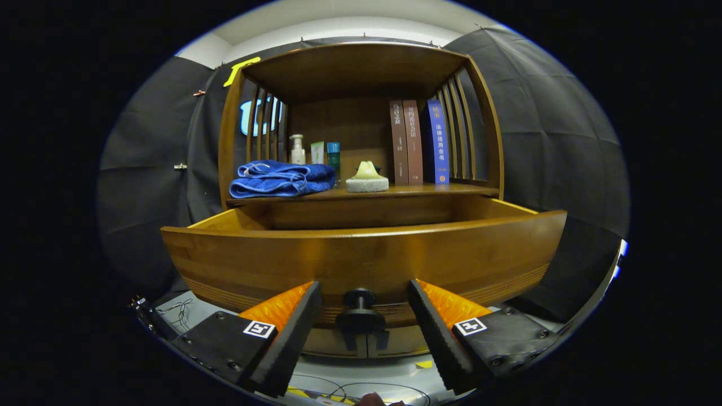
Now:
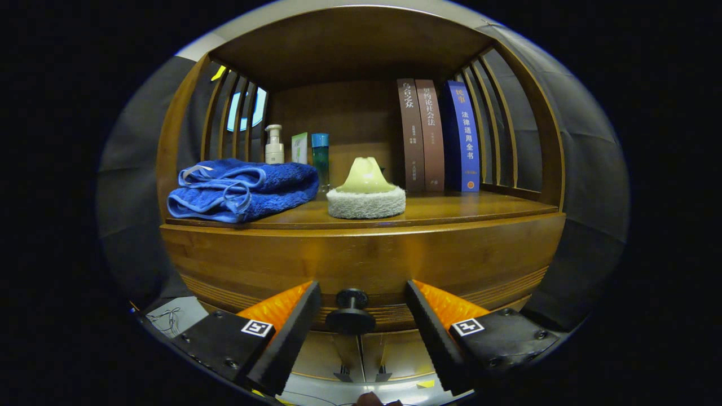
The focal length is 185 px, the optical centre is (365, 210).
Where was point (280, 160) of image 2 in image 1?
[303, 162]
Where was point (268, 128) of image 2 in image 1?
[293, 137]
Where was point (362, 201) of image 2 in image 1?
[365, 183]
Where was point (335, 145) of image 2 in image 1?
[344, 151]
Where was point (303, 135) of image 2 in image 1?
[320, 143]
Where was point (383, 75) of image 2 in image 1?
[379, 93]
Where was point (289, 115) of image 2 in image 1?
[305, 125]
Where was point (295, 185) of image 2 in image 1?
[323, 178]
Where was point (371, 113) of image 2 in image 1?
[370, 124]
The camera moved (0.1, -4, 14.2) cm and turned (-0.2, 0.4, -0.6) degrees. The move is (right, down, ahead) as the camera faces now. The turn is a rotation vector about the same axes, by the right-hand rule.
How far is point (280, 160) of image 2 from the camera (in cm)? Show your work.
Match in image 1: (303, 162)
Lens distortion: too large to triangulate
Estimated depth ≈ 35.5 cm
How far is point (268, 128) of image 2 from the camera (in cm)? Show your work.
Match in image 1: (293, 137)
Lens distortion: too large to triangulate
Estimated depth ≈ 33.1 cm
